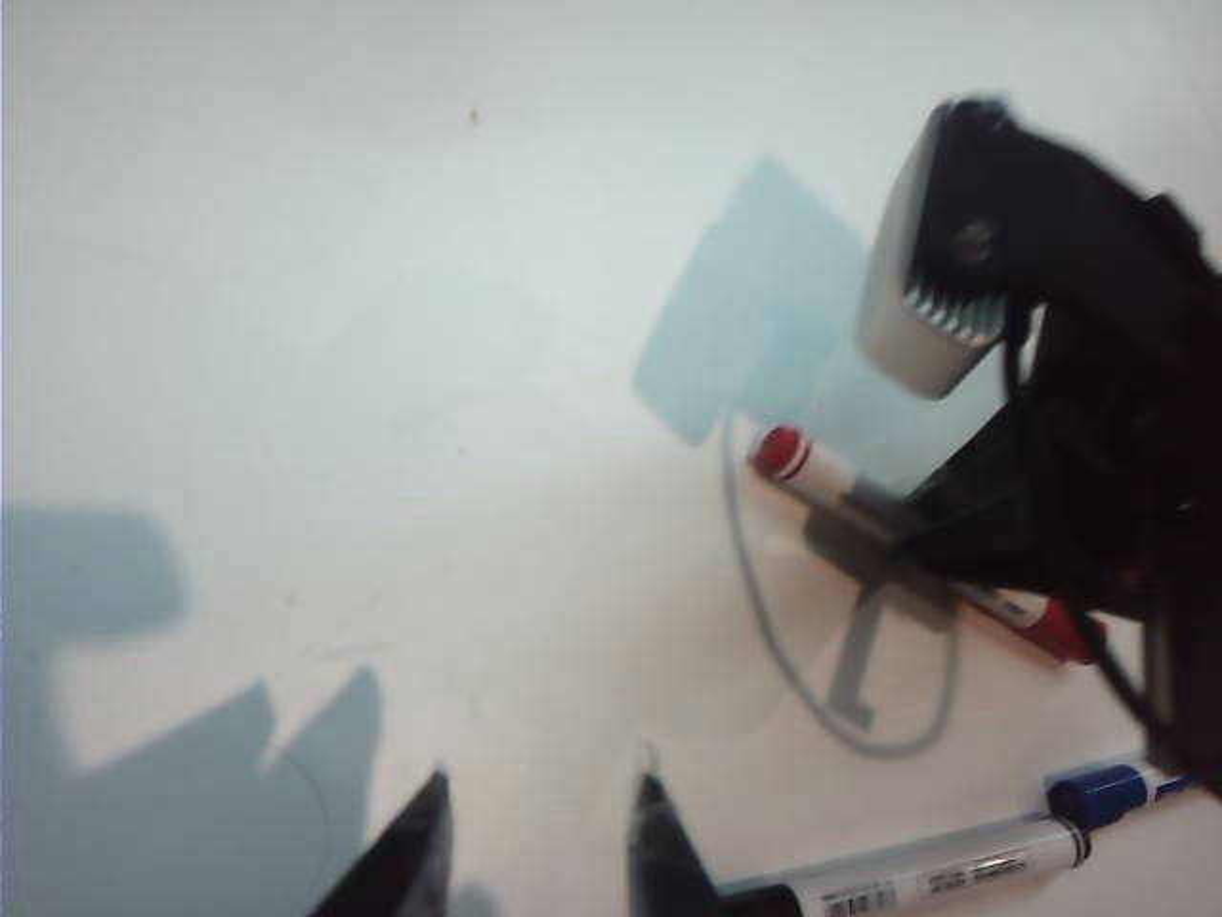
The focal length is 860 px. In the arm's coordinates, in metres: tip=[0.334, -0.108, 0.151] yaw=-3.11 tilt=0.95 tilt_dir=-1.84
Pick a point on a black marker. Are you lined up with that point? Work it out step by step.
Black marker: pixel (936, 862)
Going straight down, the gripper lands at: (377, 804)
Offset right in the picture ~ 0.155 m
Offset up in the picture ~ -0.011 m
Picture right, in the arm's axes = (cos(yaw), sin(yaw)) = (cos(-3.11), sin(-3.11)) = (-1.000, -0.032)
Picture up, in the arm's axes = (-sin(yaw), cos(yaw)) = (0.032, -1.000)
Move = offset right * picture right + offset up * picture up = 0.155 * (-1.000, -0.032) + (-0.011) * (0.032, -1.000) = (-0.155, 0.006) m
Goal = tip + move = (0.334, -0.108) + (-0.155, 0.006) = (0.179, -0.102) m
Length of the move = sqrt((-0.155)**2 + 0.006**2) = 0.155 m
Lined up (within 0.02 m)? 0.155 >= 0.02, so no
